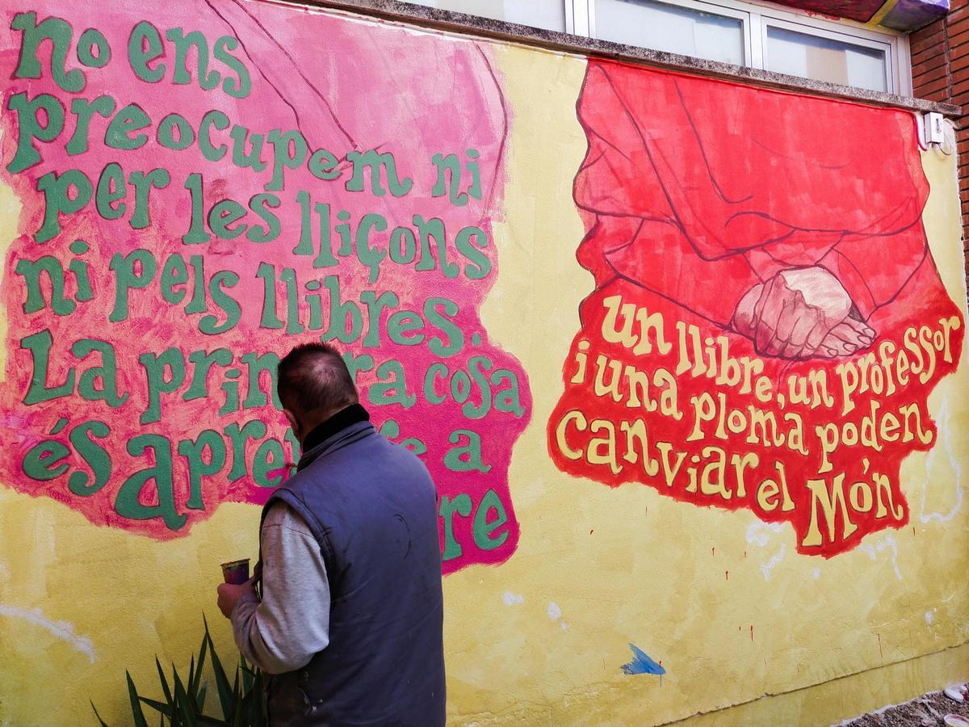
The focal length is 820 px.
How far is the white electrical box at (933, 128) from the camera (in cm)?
478.1
